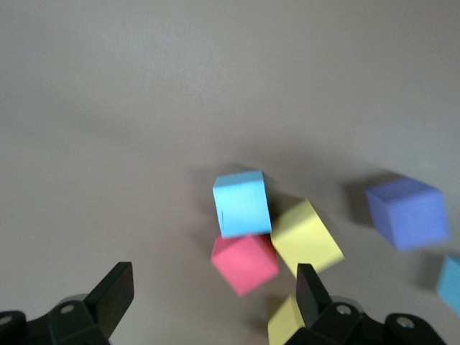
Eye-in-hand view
Report the blue block at (x=240, y=197)'s offset above or below the gripper's aim line in the end effector's frame.
A) 2.4 centimeters down B) 2.4 centimeters up
B) 2.4 centimeters up
Report the light-blue block at (x=448, y=287)'s offset above or below the gripper's aim line in the end effector's frame.
A) 11.0 centimeters down B) 11.0 centimeters up
A) 11.0 centimeters down
Is the light-blue block at (x=448, y=287) leftwards compared to the claw?
A) No B) Yes
A) No
how far left-right is the yellow block at (x=302, y=240) relative to the hand
A) 9.2 centimeters left B) 9.2 centimeters right
B) 9.2 centimeters right
Ignoring left-right and up-down, how far ahead of the fingers along the gripper's pointing direction is the light-blue block at (x=448, y=287)?
A) 34.3 centimeters B) 20.6 centimeters
B) 20.6 centimeters
Please say if the blue block at (x=240, y=197) is on the left or right of the tool.
A) left B) right
B) right
